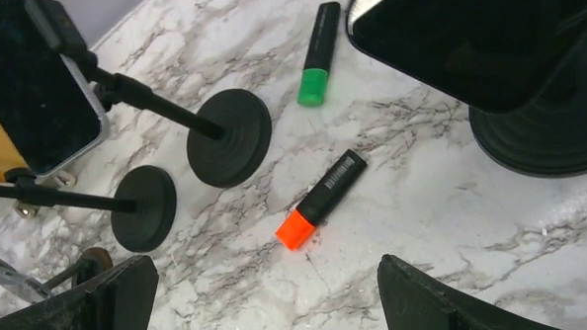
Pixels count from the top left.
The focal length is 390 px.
> Someone directly in front of the camera, looking back at it, wants to face the phone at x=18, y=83. Should they turn left or right?
a: left b: right
b: right
> If a hook dragged the phone horizontally until it reached the nearer side edge of the picture, would it move right or left?
a: right b: left
b: left
